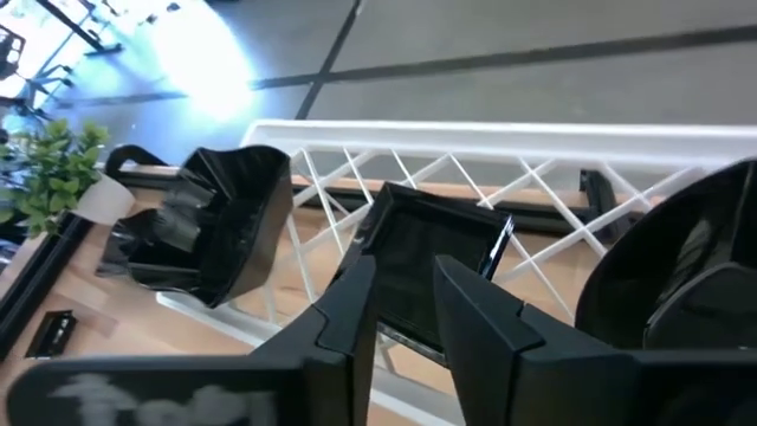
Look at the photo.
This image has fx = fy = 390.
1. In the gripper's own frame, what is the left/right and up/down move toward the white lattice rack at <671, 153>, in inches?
Right by 4.2 in, then up by 0.9 in
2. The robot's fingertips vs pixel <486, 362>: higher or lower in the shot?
Higher
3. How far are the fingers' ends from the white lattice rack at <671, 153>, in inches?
4.8 in
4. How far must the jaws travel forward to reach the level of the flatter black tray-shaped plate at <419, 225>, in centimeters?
6.4 cm
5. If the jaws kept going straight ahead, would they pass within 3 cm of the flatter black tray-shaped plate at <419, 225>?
Yes
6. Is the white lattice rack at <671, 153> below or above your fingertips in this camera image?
Above
